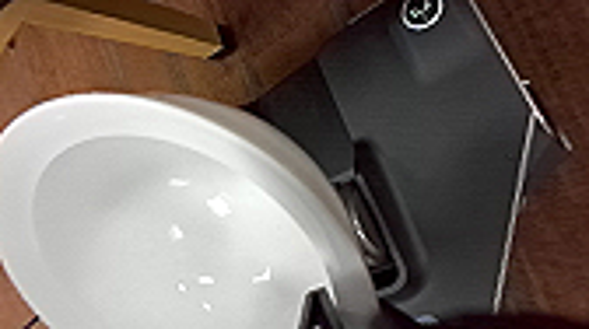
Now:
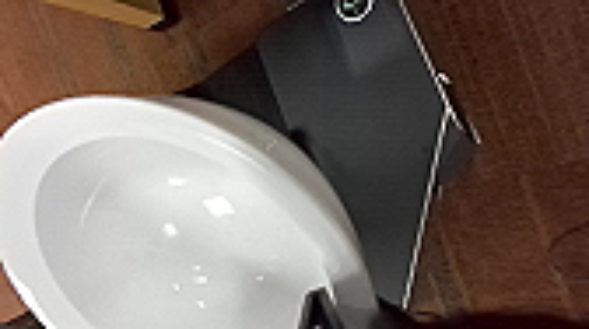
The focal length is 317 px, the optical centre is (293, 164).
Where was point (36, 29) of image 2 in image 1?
[107, 66]
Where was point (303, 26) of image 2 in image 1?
[366, 39]
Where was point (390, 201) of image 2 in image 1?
[473, 212]
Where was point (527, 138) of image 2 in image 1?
out of view
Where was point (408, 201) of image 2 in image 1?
[494, 212]
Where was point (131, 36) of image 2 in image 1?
[191, 67]
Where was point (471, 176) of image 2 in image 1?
[553, 186]
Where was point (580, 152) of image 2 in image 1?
out of view
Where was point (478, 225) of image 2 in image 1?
[566, 241]
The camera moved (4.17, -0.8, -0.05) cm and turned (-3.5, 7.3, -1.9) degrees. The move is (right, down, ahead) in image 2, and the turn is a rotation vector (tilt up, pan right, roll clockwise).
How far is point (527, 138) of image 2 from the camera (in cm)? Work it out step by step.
In image 1: out of view, so can't triangulate
Depth ≈ 62.1 cm
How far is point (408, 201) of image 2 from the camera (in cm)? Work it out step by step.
In image 1: (494, 212)
Lens distortion: small
Without the rotation = (494, 212) rotated by (3.5, -7.3, 1.9) degrees = (439, 195)
Parallax in x = 439 - 408 = 31 px
Pixels from centre = 439 - 293 = 146 px
Depth = (focal length * move right - pixels from centre * move ahead) / parallax = (317 * 4.17 - 146 * (-0.05)) / 31 = (1321.89 - (-7.3)) / 31 = 1329.19 / 31 = 42.9 cm
